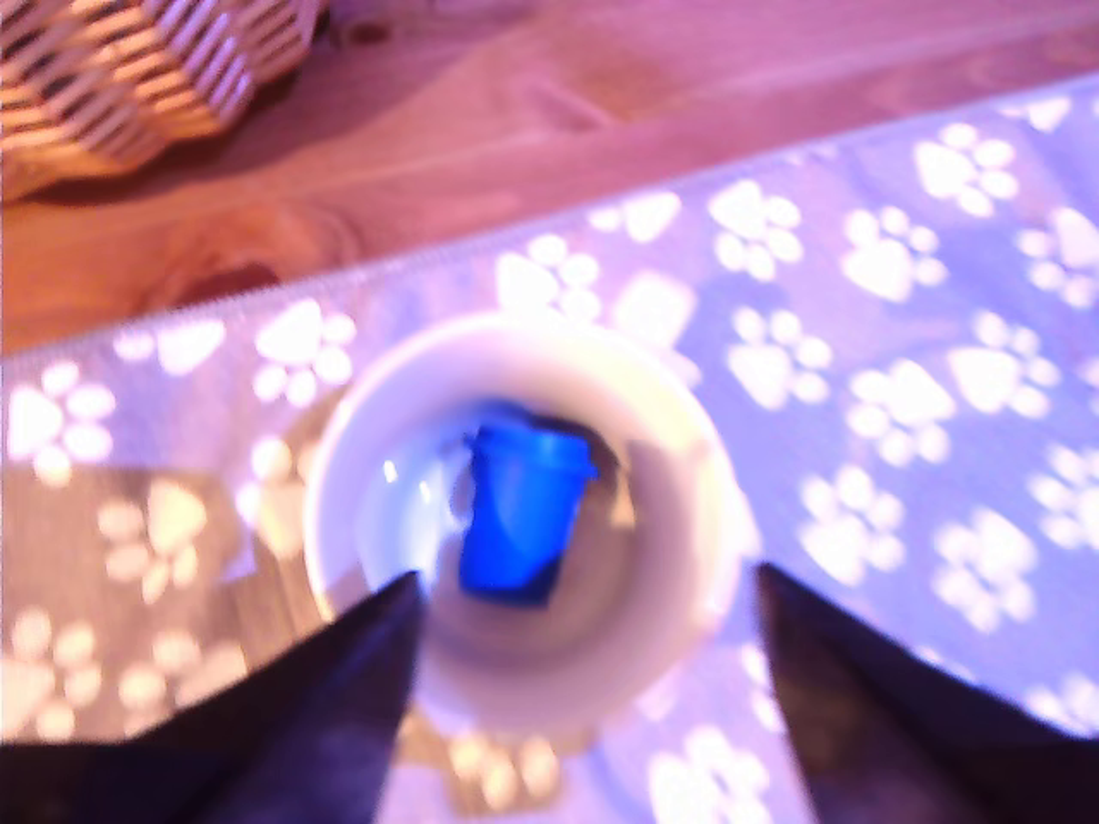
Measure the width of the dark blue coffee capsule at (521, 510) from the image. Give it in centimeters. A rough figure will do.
3cm
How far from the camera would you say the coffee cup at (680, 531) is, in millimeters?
162mm
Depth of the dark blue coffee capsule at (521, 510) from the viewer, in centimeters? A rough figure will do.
19cm
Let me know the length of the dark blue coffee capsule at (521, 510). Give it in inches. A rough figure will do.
2in
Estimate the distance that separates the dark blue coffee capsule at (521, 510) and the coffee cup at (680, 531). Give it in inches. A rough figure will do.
2in
